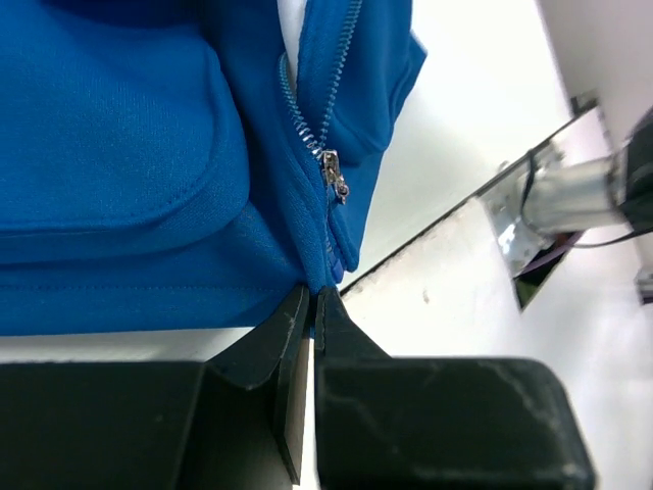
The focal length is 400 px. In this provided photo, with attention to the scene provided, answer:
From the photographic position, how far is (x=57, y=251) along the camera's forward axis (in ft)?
0.373

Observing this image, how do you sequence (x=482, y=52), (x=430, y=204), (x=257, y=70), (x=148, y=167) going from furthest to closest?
(x=482, y=52), (x=430, y=204), (x=257, y=70), (x=148, y=167)

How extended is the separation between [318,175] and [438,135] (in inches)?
9.31

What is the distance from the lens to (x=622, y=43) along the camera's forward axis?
1.893 feet

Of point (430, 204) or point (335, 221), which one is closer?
point (335, 221)

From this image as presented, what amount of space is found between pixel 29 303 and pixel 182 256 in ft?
0.157

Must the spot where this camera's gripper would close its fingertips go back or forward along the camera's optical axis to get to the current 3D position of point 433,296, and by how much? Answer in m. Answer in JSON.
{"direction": "forward", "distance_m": 0.153}

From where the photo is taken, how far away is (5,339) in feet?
0.474

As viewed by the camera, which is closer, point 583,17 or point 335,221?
point 335,221

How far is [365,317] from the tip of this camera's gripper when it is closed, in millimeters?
112

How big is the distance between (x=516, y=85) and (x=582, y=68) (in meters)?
0.266

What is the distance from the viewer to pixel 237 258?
0.139 metres

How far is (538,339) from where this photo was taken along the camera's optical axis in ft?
1.324

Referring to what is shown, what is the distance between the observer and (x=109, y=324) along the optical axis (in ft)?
0.440

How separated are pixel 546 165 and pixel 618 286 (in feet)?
0.912

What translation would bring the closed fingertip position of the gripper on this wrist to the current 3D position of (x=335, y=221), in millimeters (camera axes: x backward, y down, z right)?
(-5, -28, 8)

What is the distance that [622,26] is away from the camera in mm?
569

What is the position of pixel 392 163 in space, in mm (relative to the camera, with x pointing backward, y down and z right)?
(-293, -64, 46)

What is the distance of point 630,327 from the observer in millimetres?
577

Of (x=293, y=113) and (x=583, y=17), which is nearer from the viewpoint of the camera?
(x=293, y=113)

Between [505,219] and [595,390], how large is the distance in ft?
0.854

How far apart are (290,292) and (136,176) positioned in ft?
0.192

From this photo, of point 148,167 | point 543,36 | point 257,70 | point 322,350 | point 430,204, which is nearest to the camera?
point 322,350

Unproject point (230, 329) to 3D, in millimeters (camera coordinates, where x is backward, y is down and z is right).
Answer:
(-195, 39, -49)

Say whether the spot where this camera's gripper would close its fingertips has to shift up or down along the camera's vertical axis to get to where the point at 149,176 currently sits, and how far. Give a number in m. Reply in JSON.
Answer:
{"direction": "up", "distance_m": 0.037}

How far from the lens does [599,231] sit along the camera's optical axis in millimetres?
558

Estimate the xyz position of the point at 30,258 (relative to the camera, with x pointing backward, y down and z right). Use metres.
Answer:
(-0.114, 0.002, -0.086)
